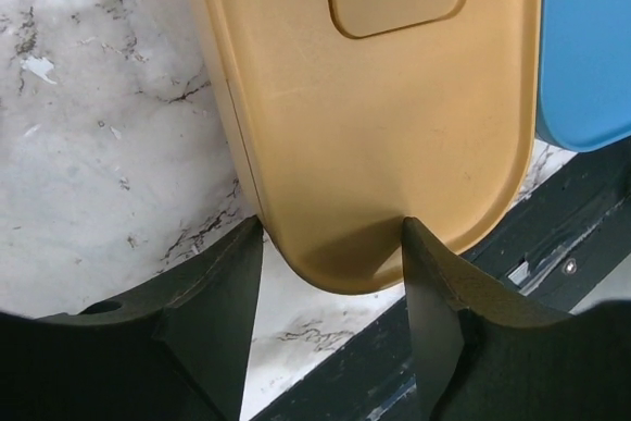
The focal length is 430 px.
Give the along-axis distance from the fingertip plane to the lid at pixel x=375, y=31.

1.1 in.

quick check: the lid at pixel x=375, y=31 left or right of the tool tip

Right.

